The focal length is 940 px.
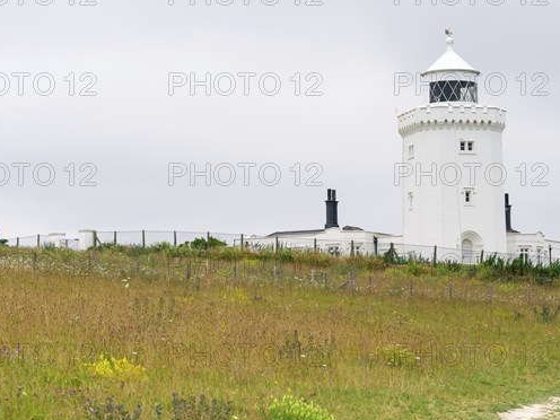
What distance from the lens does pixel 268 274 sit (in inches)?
1216

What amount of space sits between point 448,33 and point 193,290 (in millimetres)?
38550

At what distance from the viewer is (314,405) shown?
11.6 metres

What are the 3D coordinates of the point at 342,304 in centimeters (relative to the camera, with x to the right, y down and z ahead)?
(165, 248, 2487)

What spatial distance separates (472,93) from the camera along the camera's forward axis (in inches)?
2198

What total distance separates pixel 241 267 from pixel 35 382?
900 inches

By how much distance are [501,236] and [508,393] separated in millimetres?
40877

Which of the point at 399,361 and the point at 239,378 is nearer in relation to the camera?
the point at 239,378

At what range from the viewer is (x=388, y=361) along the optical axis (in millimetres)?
15757

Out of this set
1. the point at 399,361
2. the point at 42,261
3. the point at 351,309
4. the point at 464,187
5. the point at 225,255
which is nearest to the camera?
the point at 399,361

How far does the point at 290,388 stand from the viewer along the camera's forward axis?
12.5 m

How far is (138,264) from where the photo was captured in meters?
27.4

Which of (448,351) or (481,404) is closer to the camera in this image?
(481,404)

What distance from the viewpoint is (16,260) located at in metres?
27.1

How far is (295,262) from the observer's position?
134 ft

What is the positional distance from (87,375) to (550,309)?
21.9 metres

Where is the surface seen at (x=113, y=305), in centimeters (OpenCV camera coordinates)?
(-306, 175, 1735)

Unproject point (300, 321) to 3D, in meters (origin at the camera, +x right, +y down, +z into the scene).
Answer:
(0.42, 2.24, 19.06)

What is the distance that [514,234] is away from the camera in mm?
62308

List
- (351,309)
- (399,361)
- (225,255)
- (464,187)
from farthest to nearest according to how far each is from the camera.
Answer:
(464,187), (225,255), (351,309), (399,361)

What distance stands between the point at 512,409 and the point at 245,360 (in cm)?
393

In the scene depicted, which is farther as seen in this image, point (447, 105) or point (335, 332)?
point (447, 105)

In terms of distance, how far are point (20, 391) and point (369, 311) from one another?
1482 centimetres
